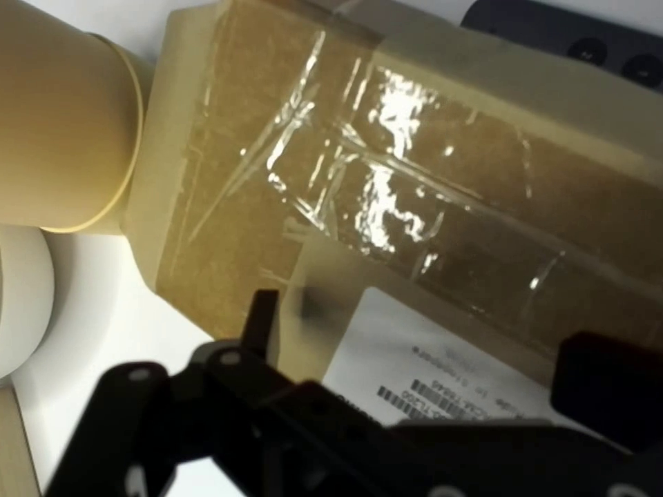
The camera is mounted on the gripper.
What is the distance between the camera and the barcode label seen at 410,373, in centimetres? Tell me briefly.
In this image, the depth of the barcode label seen at 410,373 is roughly 15.7 centimetres.
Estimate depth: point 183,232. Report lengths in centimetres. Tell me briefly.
Point 183,232 has a depth from the camera of 19.1 centimetres.
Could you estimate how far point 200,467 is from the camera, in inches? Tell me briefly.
Point 200,467 sits 10.1 inches from the camera.
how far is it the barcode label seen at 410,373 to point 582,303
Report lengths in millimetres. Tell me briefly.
The distance from the barcode label seen at 410,373 to point 582,303 is 53 millimetres.
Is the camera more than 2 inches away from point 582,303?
yes
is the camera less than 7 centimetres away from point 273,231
no
